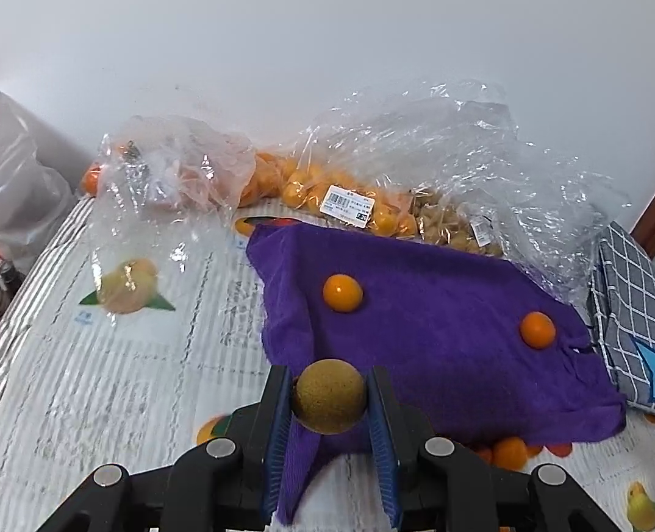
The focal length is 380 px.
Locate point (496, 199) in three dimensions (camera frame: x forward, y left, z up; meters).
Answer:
(0.434, -0.211, 0.085)

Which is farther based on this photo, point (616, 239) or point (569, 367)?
point (616, 239)

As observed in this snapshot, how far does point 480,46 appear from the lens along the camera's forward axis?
0.403 metres

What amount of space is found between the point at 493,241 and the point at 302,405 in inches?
15.62

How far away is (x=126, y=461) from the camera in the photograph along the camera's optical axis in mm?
194

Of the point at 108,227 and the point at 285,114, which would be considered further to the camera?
the point at 285,114

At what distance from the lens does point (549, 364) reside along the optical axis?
13.32 inches

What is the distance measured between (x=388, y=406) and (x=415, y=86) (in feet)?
1.479

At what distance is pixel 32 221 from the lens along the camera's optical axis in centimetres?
39.4

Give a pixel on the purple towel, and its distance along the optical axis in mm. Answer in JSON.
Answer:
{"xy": [432, 322], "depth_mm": 352}

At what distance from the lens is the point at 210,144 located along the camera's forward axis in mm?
357

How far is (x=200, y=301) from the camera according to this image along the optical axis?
31.1 cm

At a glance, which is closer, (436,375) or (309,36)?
(436,375)

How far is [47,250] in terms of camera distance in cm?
31.0

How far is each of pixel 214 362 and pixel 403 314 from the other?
0.589ft

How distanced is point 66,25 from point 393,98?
1.527 feet

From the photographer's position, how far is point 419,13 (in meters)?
0.378

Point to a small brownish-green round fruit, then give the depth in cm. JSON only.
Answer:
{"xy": [329, 396], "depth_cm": 10.4}

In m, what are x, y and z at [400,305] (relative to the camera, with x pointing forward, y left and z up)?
(0.360, -0.072, -0.038)
